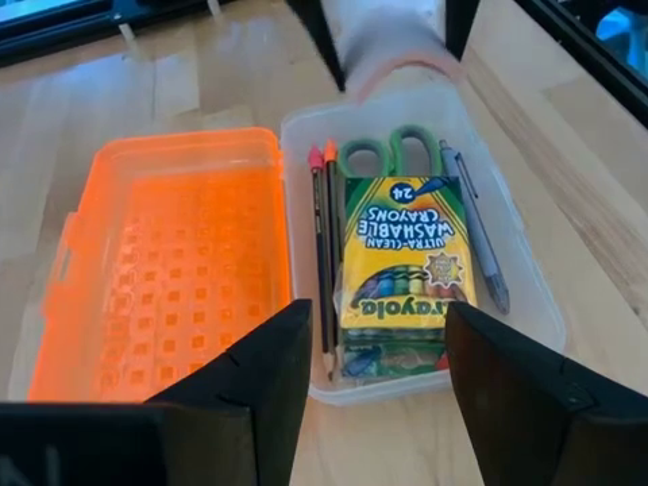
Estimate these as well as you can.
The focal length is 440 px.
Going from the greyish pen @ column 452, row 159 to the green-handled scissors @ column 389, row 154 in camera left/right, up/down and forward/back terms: 4.3 cm left, 0.7 cm up and 1.6 cm forward.
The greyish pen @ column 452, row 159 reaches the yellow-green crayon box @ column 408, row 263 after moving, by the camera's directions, 4.3 cm left, 7.1 cm down and 7.2 cm back.
